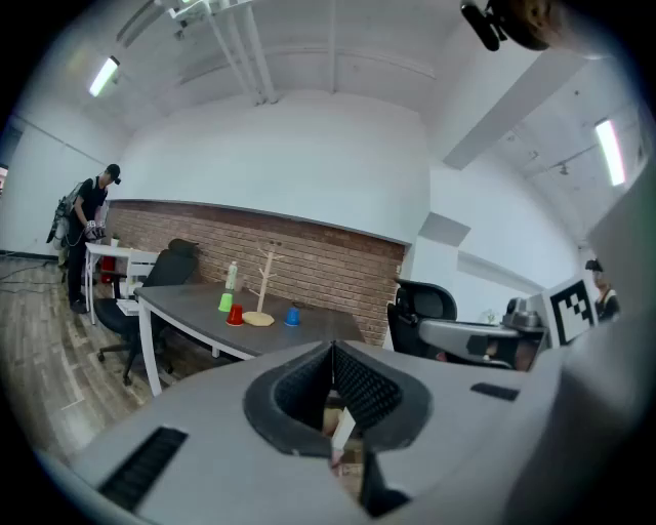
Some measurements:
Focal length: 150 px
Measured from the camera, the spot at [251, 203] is 46.3 inches away.
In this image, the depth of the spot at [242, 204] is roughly 46.3 inches.
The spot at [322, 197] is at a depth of 46.2 inches.
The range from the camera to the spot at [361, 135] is 47.5 inches.
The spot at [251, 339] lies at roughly 19.9 inches from the camera.
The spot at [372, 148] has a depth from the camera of 47.1 inches.
